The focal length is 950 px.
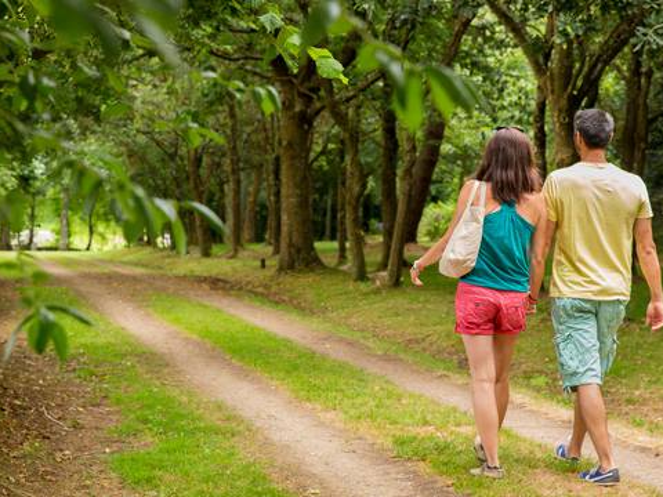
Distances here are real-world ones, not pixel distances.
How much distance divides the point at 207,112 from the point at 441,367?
388 inches

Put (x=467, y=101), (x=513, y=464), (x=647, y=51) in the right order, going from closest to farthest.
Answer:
(x=467, y=101) < (x=513, y=464) < (x=647, y=51)

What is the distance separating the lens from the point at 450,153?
1636 inches

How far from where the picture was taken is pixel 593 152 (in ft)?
19.9

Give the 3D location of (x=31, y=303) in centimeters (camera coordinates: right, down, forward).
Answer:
(-68, 12, 216)

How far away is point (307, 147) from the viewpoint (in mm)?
28042

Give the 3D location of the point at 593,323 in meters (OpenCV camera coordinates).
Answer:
(1.69, 0.48, 6.08)

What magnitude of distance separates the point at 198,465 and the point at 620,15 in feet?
26.2

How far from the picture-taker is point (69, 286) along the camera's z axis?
978 inches

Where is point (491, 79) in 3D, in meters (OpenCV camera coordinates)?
(3.61, -3.83, 21.38)

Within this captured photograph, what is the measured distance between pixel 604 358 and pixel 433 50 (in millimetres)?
15303

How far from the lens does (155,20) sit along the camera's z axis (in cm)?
163

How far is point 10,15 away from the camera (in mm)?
4499

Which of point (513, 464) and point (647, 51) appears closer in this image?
point (513, 464)

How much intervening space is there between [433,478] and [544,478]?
76 cm

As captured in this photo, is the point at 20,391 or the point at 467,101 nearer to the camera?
the point at 467,101

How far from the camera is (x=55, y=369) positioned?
39.0ft

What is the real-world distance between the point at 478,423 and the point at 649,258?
5.10 feet

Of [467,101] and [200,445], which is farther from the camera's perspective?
[200,445]

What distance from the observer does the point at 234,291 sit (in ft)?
78.6

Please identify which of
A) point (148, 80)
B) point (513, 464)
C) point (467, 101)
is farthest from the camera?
point (148, 80)

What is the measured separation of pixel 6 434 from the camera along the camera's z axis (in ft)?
26.9

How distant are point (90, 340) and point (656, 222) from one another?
63.6 feet
